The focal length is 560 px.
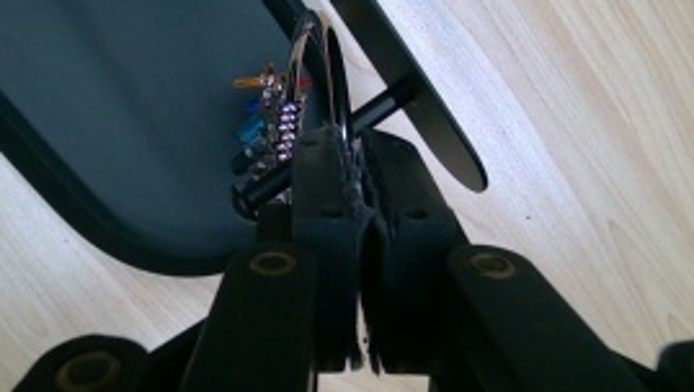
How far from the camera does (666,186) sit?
351mm

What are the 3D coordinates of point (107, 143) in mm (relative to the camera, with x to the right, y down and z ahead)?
(-124, -27, 279)

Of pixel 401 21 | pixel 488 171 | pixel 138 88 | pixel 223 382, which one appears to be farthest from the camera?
pixel 488 171

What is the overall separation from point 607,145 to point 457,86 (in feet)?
0.32

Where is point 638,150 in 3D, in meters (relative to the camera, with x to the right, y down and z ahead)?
(0.171, -0.027, 0.343)

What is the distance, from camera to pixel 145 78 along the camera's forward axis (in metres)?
0.28

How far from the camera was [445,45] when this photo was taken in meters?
0.31

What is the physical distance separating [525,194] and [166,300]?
21.2 centimetres

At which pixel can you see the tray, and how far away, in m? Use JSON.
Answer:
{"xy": [52, 42], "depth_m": 0.265}

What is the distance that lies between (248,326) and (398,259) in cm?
2.6

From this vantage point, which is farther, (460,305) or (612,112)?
(612,112)

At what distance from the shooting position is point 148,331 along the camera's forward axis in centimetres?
30.6

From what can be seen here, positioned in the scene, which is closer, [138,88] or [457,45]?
[138,88]

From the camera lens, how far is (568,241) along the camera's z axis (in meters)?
0.35

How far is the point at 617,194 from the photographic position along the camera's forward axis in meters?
0.35

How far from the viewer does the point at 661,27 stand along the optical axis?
330 mm

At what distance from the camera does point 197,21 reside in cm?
27.6

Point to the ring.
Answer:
(326,86)

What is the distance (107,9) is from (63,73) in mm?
39
